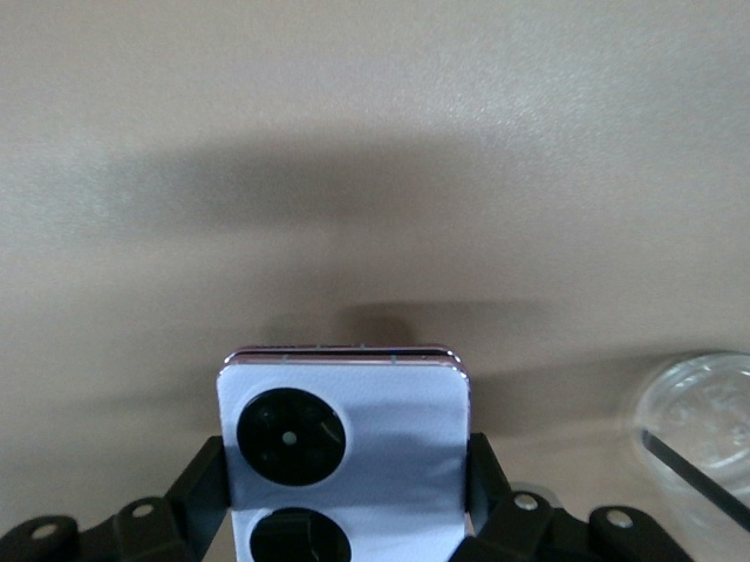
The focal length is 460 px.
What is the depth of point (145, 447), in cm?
20.0
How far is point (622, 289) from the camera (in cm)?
16.5
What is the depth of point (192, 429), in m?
0.196
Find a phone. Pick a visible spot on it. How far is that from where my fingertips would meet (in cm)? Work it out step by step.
Where the fingertips would meet: at (348, 447), depth ≈ 16.4 cm
Phone: at (347, 438), depth ≈ 13.2 cm
Ahead = object depth - fingertip depth = 13.2 - 16.4 = -3.2 cm
Right of the fingertips ≈ 0.2 cm
Down from the fingertips ≈ -1.4 cm
Total distance = sqrt(ahead^2 + right^2 + down^2) = sqrt((-3.2)^2 + 0.2^2 + (-1.4)^2) = 3.5 cm
